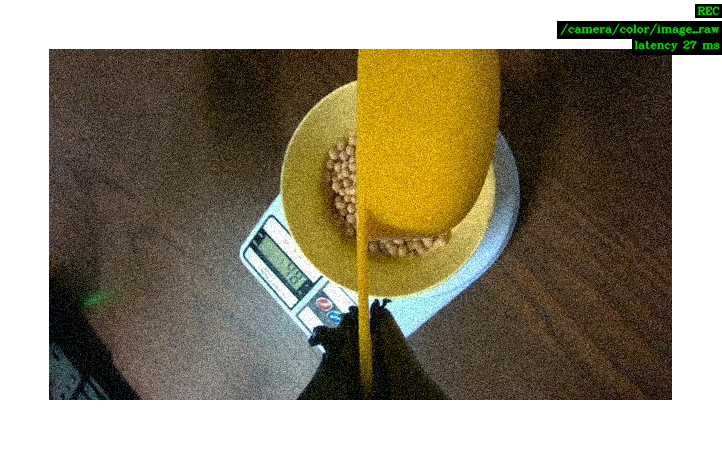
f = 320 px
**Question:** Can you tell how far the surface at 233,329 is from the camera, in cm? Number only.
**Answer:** 31.8

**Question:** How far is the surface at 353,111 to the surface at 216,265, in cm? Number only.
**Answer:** 21.6

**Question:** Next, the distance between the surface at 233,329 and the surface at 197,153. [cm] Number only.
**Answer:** 17.8

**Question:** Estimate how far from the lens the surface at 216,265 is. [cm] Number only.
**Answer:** 31.4

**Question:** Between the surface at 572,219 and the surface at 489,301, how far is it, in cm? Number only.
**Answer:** 8.2

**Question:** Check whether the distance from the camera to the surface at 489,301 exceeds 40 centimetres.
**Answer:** No.

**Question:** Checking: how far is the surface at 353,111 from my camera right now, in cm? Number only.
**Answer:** 18.8

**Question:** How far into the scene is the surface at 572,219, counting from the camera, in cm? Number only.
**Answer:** 21.5

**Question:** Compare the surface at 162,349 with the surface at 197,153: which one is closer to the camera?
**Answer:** surface at 197,153

